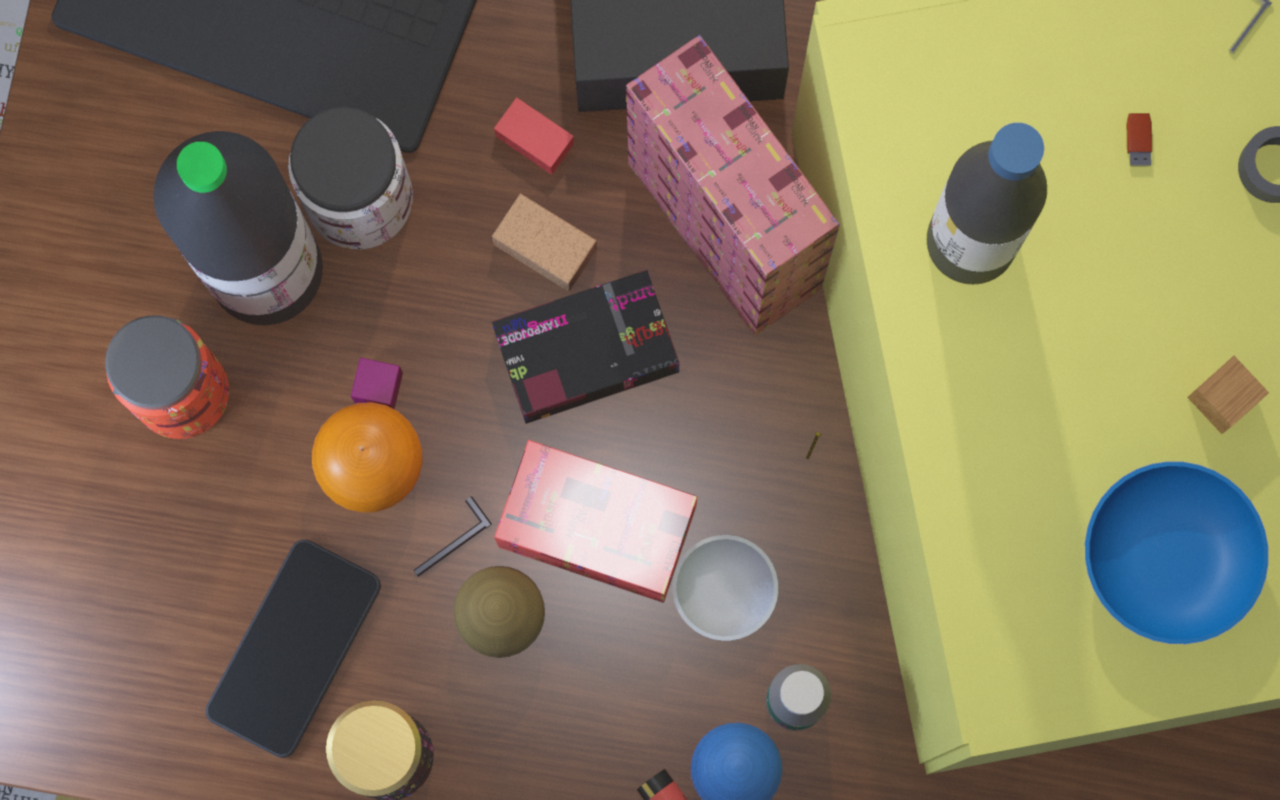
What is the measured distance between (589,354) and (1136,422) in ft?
1.462

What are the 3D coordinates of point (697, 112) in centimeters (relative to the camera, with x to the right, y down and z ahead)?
(4.0, -19.8, 191.1)

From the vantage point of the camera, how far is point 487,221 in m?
2.117

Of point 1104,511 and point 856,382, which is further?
point 856,382

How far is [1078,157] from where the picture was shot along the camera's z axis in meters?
1.827

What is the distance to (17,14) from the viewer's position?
298.8cm

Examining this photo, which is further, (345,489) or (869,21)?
(345,489)

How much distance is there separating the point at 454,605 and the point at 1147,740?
0.520 m

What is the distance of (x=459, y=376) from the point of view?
6.878ft

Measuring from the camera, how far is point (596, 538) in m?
2.013

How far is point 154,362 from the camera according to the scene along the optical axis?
1.967 m

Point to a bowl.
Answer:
[725, 587]

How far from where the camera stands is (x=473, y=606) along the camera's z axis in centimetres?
200.4

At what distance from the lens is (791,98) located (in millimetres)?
2133

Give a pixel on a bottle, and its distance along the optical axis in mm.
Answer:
(989, 206), 1653 mm

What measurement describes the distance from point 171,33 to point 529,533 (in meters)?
0.485

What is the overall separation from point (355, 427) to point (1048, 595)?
0.536 m

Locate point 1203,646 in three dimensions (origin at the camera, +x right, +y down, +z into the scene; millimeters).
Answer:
(360, 157, 1772)

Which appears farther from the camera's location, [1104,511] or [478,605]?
[478,605]
